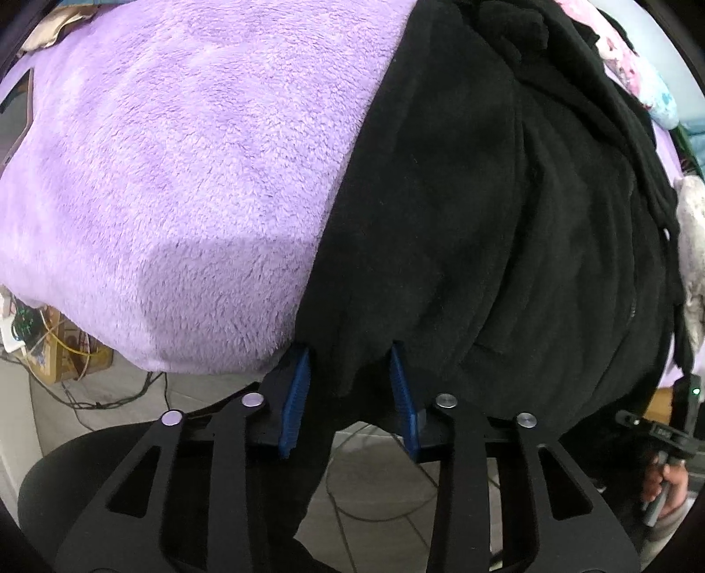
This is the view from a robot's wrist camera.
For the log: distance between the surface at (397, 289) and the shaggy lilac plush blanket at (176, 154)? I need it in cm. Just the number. 12
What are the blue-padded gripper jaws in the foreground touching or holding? They are at the edge of a black piece of fabric and appear to be gripping it.
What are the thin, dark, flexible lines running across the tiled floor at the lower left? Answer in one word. Cables
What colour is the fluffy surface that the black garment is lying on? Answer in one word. Purple
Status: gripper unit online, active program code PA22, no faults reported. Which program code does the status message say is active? PA22
